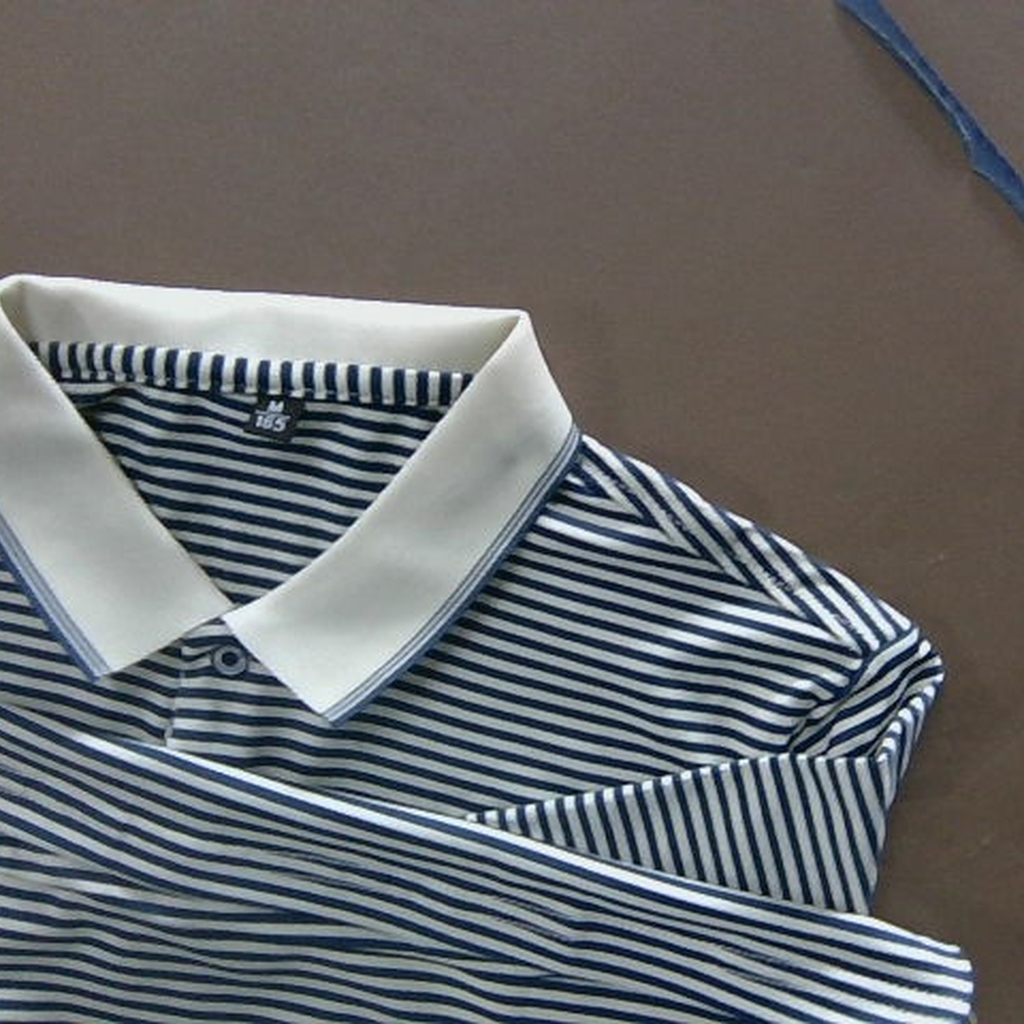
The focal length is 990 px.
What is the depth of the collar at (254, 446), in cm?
28.9
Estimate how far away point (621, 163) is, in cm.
29.8
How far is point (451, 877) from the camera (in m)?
0.28
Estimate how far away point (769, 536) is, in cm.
29.5
